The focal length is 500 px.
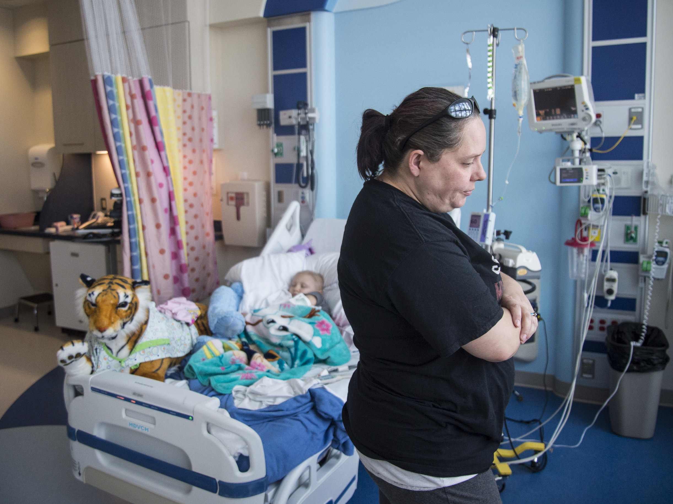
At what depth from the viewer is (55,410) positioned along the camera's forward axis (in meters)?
2.93

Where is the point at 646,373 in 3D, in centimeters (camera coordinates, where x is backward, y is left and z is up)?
(-251, -155, -61)

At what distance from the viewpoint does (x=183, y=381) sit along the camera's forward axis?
2116 mm

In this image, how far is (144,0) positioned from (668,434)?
3.66 metres

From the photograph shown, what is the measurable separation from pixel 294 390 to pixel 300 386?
0.11ft

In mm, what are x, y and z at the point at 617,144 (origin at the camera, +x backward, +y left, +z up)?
(-2760, -1543, 593)

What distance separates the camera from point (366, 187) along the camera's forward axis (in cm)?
99

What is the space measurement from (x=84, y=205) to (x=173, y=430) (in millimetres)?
3844

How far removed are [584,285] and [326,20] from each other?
238 centimetres

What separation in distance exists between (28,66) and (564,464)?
5.66 metres

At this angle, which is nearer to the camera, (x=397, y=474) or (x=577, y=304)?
(x=397, y=474)

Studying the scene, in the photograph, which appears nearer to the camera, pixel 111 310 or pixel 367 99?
pixel 111 310

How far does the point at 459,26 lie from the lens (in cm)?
311

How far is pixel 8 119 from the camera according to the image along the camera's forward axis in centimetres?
482

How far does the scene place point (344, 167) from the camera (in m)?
3.61

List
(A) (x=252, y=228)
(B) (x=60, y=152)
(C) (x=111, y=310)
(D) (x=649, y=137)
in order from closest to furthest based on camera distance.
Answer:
(C) (x=111, y=310)
(D) (x=649, y=137)
(A) (x=252, y=228)
(B) (x=60, y=152)

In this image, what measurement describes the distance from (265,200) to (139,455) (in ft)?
7.94

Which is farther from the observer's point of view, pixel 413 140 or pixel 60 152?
pixel 60 152

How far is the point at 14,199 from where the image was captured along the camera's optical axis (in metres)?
4.89

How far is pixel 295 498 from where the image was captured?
168cm

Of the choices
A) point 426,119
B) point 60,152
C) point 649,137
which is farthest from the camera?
point 60,152

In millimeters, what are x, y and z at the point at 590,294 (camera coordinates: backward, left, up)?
(-2799, -1412, -235)

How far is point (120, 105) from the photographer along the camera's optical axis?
2.81 meters
